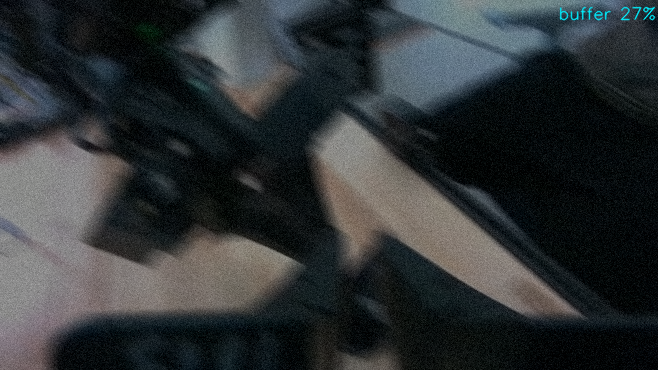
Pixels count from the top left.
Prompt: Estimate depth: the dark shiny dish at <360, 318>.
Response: 235 mm.

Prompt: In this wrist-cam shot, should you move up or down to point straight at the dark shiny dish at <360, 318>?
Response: Down.

